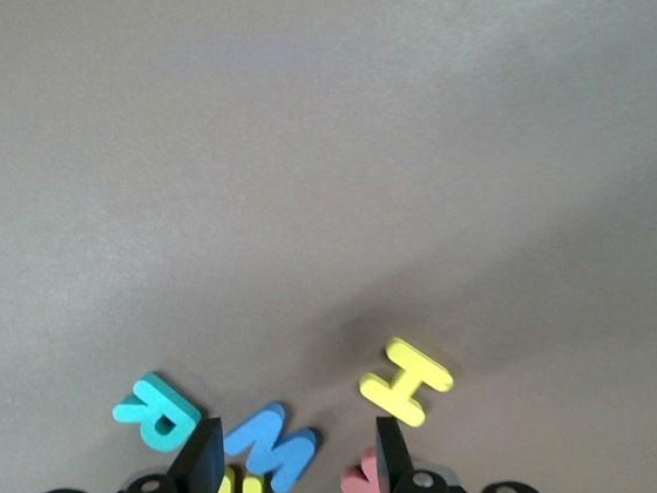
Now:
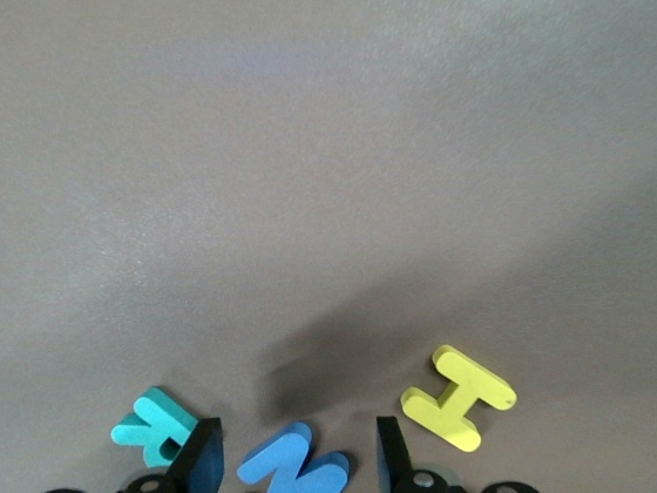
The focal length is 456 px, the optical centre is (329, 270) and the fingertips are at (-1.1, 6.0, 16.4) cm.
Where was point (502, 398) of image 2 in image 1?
[442, 382]
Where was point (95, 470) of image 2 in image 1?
[96, 445]
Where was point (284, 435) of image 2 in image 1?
[261, 412]
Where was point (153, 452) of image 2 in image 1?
[149, 428]
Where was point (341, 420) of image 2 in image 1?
[309, 399]
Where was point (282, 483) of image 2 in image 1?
[259, 453]
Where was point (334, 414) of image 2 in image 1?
[303, 394]
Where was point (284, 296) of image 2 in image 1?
[264, 295]
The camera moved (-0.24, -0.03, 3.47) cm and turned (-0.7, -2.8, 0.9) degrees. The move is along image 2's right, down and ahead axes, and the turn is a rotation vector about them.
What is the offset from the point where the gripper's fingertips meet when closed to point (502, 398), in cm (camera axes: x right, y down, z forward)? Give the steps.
In image 1: (442, 382)
Lens distortion: small
With the camera's turn undone = (442, 382) rotated by (0.7, 2.8, -0.9) degrees = (467, 376)
Shift in x = 467 − 502 = -35 px
Pixels from centre = 467 − 329 = 138 px
Depth = (focal length × move right − pixels from centre × move ahead) ÷ shift = (456 × (-0.24) − 138 × 3.47) ÷ (-35) = (-109.44 − 478.86) ÷ (-35) = -588.3 ÷ (-35) = 16.8 cm
Right of the camera ≈ 6.5 cm
Down from the camera ≈ 4.8 cm
Offset = (right, down, depth) − fingertips = (6.5, 4.8, 16.8) − (-1.1, 6.0, 16.4) = (7.6, -1.2, 0.4) cm
If I closed now, would that point be between the fingertips? no
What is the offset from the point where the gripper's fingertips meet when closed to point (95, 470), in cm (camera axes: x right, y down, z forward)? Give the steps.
In image 1: (96, 445)
Lens distortion: small
With the camera's turn undone = (96, 445) rotated by (0.7, 2.8, -0.9) degrees = (127, 438)
Shift in x = 127 − 95 = 32 px
Pixels from centre = 127 − 329 = -202 px
Depth = (focal length × move right − pixels from centre × move ahead) ÷ shift = (456 × (-0.24) − (-202) × 3.47) ÷ 32 = (-109.44 − (-700.94)) ÷ 32 = 591.5 ÷ 32 = 18.5 cm
Right of the camera = (x − centre x) × depth ÷ focal length = (95 − 329) × 18.5 ÷ 456 = -9.5 cm
Down from the camera = (y − centre y) × depth ÷ focal length = (470 − 270) × 18.5 ÷ 456 = 8.1 cm
Offset = (right, down, depth) − fingertips = (-9.5, 8.1, 18.5) − (-1.1, 6.0, 16.4) = (-8.4, 2.1, 2.1) cm
If I closed now, would that point be between the fingertips? no
